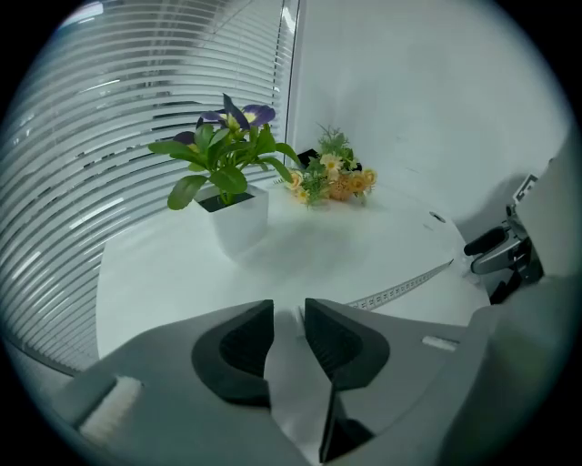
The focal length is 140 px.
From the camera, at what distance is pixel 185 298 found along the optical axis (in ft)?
0.34

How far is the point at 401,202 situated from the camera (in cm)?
37.6

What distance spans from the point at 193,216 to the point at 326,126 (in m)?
0.60

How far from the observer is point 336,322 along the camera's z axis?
6.7cm

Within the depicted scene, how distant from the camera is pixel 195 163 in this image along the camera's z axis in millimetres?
88

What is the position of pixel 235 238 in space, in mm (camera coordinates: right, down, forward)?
(-55, 6, 132)

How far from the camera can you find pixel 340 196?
295 mm

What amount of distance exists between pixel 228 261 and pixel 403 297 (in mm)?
202

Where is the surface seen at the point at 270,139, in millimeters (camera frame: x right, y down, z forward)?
(-17, -75, 97)

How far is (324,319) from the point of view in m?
0.08

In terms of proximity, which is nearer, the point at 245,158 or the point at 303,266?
the point at 245,158

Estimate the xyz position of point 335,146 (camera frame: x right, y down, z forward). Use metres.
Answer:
(0.093, -0.183, 0.257)

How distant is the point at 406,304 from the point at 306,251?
0.433 ft

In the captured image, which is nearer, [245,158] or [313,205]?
[245,158]

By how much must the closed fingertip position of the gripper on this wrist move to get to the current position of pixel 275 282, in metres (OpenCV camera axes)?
(-0.024, -0.004, 0.021)

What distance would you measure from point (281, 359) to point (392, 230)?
0.27m

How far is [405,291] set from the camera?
0.13 metres

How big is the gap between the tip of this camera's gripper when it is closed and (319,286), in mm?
30

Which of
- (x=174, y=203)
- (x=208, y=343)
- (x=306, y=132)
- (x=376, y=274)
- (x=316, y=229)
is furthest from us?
(x=306, y=132)

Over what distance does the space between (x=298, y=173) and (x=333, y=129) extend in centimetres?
47.3

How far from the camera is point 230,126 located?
8.2cm

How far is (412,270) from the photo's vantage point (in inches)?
5.99

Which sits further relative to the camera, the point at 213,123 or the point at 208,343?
the point at 213,123

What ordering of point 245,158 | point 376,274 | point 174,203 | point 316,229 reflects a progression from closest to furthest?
point 174,203
point 245,158
point 376,274
point 316,229

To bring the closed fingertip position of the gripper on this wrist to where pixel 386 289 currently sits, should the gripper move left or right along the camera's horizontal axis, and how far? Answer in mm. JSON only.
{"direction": "right", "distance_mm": 99}

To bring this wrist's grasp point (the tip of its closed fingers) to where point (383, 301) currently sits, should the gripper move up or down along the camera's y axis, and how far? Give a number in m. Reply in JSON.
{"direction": "down", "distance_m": 0.021}

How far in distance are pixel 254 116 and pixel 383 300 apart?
210mm
